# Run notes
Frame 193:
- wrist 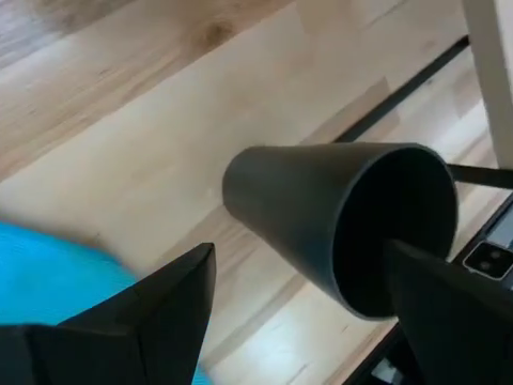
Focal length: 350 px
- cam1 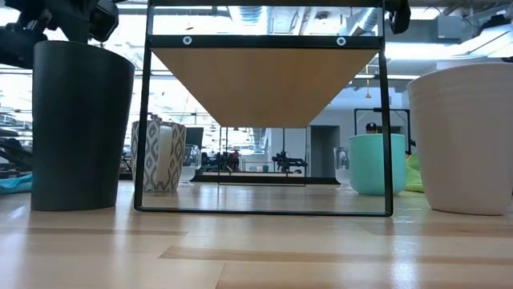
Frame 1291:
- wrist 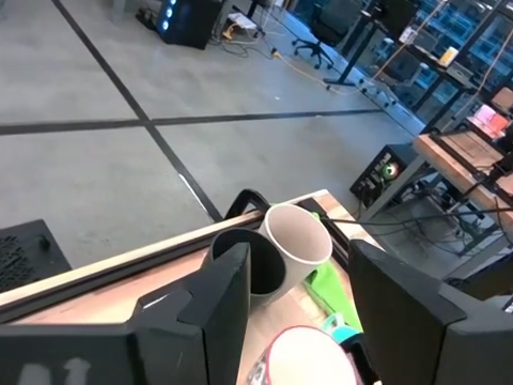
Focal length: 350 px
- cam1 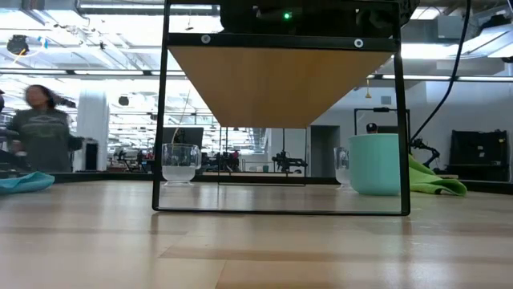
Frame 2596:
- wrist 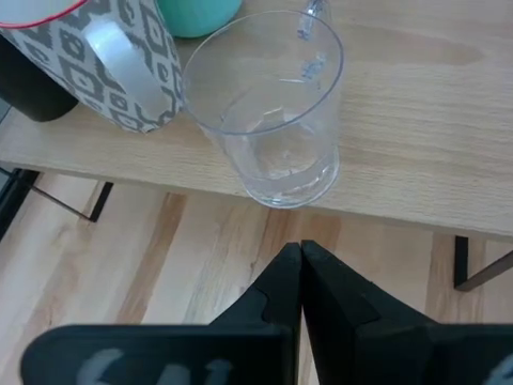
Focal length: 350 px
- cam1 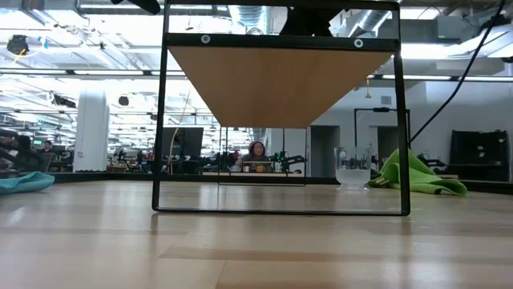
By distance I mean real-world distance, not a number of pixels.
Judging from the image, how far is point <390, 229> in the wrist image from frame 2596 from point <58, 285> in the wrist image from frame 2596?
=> That's roughly 36.8 cm.
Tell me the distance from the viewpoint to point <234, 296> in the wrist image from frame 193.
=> Somewhere near 26.0 cm.
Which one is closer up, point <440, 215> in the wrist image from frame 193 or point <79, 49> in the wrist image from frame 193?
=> Pretty sure it's point <440, 215> in the wrist image from frame 193.
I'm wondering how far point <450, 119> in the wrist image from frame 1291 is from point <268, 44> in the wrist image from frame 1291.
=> It's about 262.2 cm.
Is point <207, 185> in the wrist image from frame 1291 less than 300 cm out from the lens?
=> yes
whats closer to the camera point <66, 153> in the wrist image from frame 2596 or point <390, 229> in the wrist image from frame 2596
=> The closer one is point <66, 153> in the wrist image from frame 2596.
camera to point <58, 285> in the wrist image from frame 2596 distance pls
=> I'd say 39.4 cm.
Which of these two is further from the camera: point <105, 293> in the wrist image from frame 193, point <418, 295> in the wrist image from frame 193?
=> Point <105, 293> in the wrist image from frame 193 is deeper.
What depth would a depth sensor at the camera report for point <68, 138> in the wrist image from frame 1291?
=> I'd estimate 187.8 cm.
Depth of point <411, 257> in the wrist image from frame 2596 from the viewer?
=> Point <411, 257> in the wrist image from frame 2596 sits about 32.3 cm away.
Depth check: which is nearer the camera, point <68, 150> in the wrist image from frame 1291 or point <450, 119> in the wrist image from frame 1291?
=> Point <68, 150> in the wrist image from frame 1291 sits closer.
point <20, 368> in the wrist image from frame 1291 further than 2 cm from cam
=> yes
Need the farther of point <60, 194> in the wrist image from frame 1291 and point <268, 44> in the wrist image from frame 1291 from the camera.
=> The farther one is point <268, 44> in the wrist image from frame 1291.
